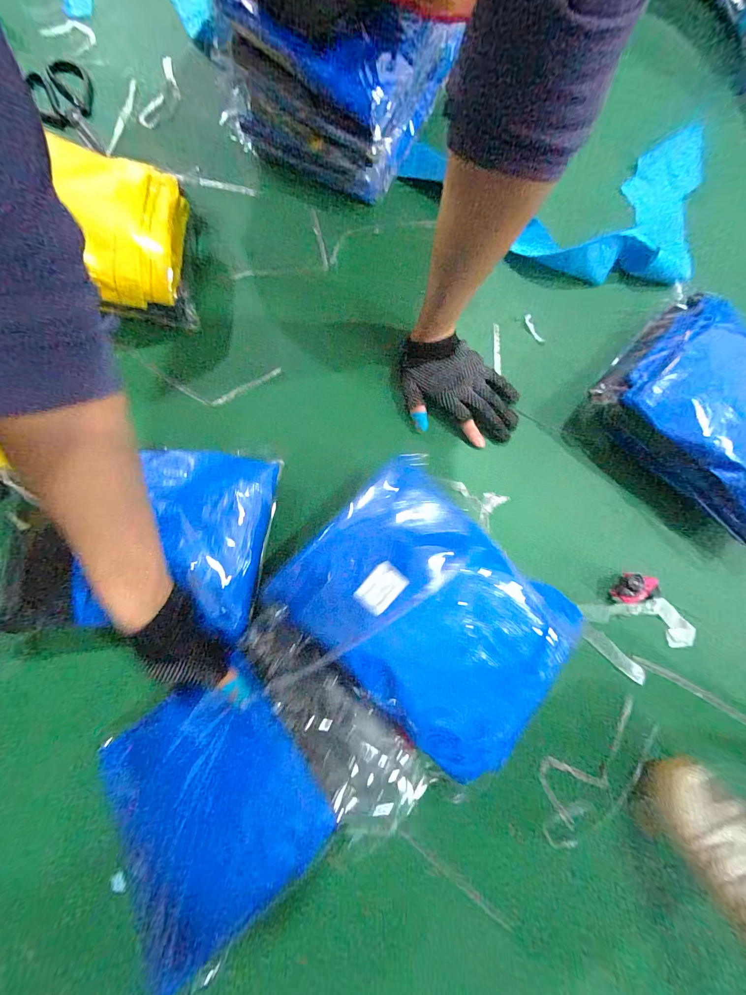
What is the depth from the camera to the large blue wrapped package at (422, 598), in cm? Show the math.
Edges: (330, 521), (532, 718)
Actual span parallel to the image plane ~ 29.7 cm
Span in the image = sqrt((532 - 330)**2 + (718 - 521)**2) = 282 px
Focal length ~ 360 px
Distance from the camera = focal length * actual span / span in the image = 360 * 29.7 / 282 = 37.9 cm
